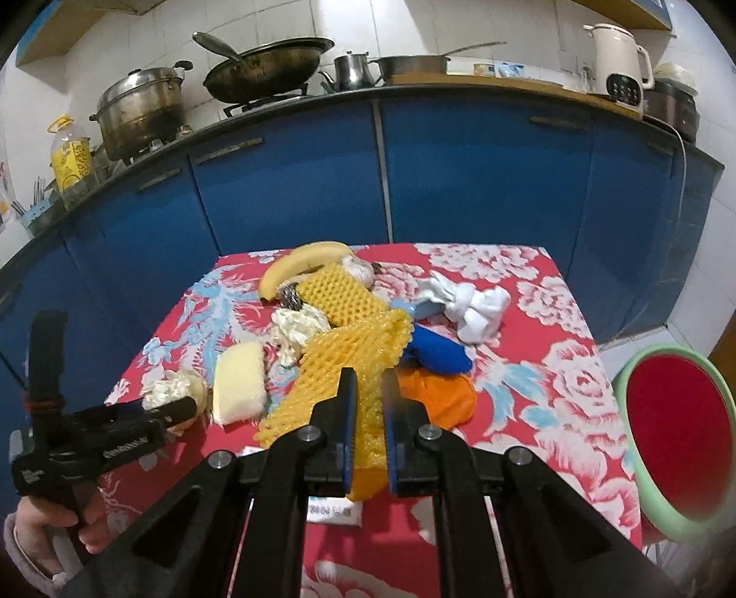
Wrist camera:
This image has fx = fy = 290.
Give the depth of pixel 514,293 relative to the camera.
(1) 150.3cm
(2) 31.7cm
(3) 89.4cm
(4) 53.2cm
(2) 31.7cm

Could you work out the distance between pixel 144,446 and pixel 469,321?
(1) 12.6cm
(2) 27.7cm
(2) 27.7cm

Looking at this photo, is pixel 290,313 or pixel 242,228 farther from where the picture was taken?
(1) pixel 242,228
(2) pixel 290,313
(1) pixel 242,228

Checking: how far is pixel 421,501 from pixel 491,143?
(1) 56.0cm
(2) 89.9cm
(1) 56.0cm

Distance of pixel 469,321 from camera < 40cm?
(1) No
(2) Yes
(2) Yes

